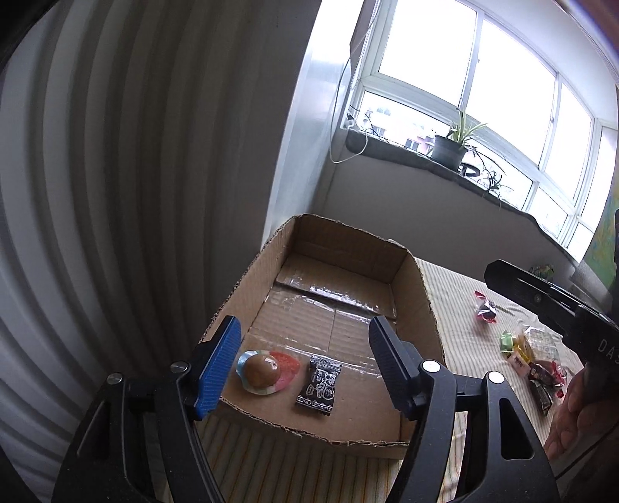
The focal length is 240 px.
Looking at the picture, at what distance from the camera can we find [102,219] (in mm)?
149

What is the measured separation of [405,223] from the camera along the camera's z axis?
0.80m

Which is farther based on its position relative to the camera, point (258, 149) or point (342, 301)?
point (342, 301)

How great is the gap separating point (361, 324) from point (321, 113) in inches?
12.59

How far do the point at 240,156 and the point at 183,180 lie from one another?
0.07m

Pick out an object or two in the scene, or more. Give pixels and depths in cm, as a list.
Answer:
- open cardboard box [419, 294]: 23.3 cm
- round brown jelly cup [263, 371]: 15.5 cm
- black snack packet [320, 385]: 16.4 cm
- white ribbed wall [116, 193]: 15.6 cm

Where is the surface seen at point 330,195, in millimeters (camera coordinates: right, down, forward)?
(89, -215, 811)

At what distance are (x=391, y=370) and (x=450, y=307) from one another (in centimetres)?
31.4

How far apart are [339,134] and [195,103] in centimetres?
64.4

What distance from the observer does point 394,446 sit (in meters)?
0.09

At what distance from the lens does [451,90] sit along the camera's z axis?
40.96 inches

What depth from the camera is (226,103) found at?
0.15 meters

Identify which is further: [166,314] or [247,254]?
[166,314]

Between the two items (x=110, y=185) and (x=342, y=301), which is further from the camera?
(x=342, y=301)

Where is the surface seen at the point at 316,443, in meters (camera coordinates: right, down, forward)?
(0.006, 0.103, 0.103)

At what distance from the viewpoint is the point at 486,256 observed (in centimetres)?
78.2

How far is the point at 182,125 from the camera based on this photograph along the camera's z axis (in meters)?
0.16

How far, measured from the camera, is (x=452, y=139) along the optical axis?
692 millimetres
